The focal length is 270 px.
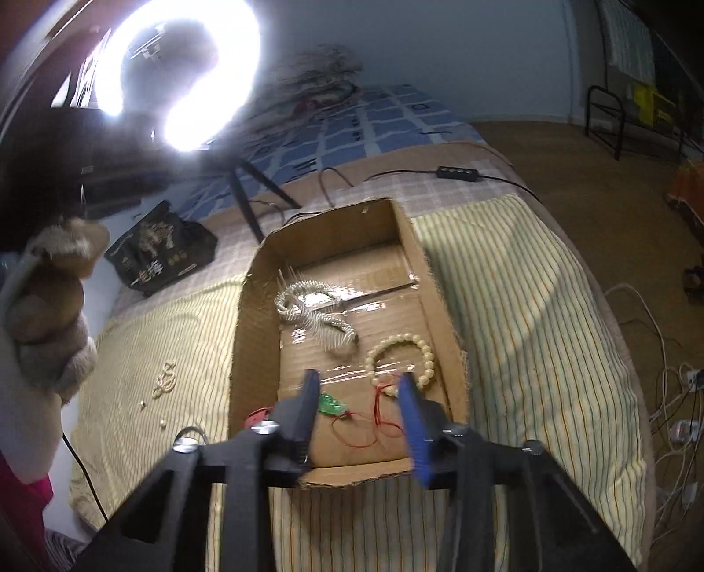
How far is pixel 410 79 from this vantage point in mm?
1091

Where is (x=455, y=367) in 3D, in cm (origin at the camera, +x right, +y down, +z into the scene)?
(7.0, 4.3, 17.5)

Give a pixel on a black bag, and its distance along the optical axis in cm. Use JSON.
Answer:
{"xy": [160, 259], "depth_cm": 42.3}

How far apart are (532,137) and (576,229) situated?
828mm

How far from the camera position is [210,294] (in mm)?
388

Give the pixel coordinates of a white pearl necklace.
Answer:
[310, 315]

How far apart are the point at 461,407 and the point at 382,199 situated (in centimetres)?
22.4

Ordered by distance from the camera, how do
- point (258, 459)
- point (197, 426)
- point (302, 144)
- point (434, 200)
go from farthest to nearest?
point (302, 144) > point (434, 200) > point (197, 426) > point (258, 459)

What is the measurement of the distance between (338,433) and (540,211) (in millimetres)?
378

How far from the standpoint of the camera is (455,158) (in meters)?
0.422

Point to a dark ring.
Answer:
[191, 433]

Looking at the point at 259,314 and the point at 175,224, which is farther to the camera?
the point at 175,224

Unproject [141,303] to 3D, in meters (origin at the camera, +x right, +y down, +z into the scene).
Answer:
(-0.480, -0.005, 0.472)

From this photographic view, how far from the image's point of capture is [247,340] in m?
0.243

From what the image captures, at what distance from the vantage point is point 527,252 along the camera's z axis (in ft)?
0.836

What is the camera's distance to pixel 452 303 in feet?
0.832

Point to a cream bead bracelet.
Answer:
(403, 356)

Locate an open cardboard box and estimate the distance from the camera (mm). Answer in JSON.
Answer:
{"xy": [250, 334], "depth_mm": 251}

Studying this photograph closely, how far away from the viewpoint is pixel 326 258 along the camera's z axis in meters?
0.338

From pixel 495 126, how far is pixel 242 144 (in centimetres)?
139.0

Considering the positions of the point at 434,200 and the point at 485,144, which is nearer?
the point at 434,200

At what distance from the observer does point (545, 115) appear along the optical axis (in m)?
1.117
